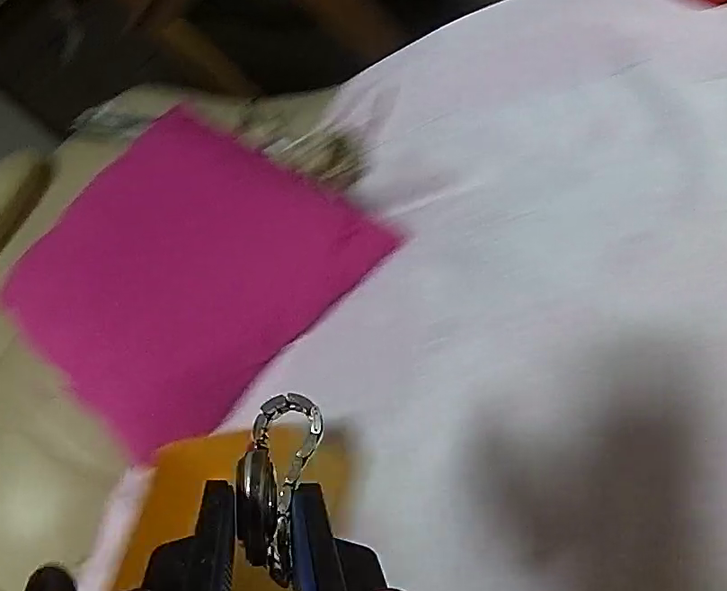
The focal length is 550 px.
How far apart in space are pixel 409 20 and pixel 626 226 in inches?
27.65

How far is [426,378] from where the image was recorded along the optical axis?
0.391 metres

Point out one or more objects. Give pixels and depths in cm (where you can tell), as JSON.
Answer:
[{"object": "pink-white cloth", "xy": [651, 222], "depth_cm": 33.7}, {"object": "metal watch", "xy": [279, 465]}]

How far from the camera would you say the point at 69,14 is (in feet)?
12.072

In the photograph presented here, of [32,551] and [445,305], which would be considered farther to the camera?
[32,551]

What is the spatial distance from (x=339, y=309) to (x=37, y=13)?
485.6 cm

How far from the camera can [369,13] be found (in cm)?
84.5

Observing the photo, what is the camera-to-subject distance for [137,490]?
57.5cm

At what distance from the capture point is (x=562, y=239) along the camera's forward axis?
0.393 m

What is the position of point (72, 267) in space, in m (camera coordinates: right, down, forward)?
(-0.339, -0.039, 0.585)

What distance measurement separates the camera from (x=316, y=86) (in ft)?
3.285

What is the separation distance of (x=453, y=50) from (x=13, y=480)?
770 mm

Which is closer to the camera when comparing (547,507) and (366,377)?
(547,507)

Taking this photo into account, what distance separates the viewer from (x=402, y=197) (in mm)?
631

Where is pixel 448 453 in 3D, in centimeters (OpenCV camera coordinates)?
(5.5, 9.5, 32.8)

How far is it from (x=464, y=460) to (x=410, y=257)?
10.01 inches

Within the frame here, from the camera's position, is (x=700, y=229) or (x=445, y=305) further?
(x=445, y=305)

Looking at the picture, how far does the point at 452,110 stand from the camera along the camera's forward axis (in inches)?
22.78
